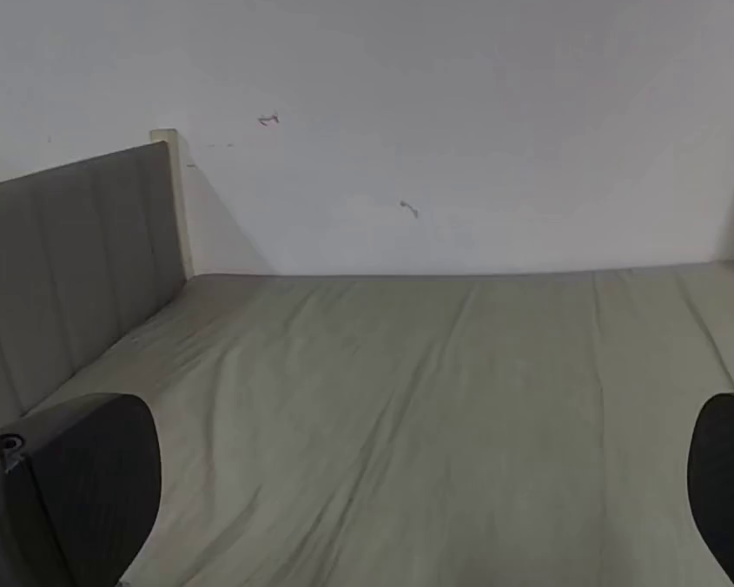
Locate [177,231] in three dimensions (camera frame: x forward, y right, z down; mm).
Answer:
(1177, -472, -136)

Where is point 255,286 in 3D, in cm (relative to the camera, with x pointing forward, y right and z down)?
(118.5, -26.8, -0.9)

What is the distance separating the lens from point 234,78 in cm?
107.8

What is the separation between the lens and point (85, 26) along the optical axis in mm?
1072

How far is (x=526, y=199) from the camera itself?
109.9 cm

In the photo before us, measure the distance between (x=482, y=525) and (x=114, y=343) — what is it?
2.512 ft

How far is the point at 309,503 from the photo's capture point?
1.824 feet

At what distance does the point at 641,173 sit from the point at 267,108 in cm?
91.8

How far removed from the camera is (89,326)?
857 mm

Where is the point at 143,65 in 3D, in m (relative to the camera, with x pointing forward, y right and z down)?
(1.094, -0.590, -0.546)

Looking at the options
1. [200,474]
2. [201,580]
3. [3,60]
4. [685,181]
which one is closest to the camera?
[201,580]

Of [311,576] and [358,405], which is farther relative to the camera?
[358,405]

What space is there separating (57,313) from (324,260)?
2.126 feet

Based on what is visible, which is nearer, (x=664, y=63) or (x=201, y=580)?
(x=201, y=580)

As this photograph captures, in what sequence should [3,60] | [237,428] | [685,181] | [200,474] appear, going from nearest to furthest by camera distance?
[200,474], [237,428], [685,181], [3,60]

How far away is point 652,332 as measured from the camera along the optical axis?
81.9 cm

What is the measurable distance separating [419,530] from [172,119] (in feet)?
3.538

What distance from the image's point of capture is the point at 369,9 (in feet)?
3.185

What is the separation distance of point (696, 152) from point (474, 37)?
623mm

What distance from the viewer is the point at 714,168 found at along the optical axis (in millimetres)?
998

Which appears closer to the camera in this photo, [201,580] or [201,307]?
[201,580]

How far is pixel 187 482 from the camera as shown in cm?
58.6

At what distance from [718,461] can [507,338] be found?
2.704ft
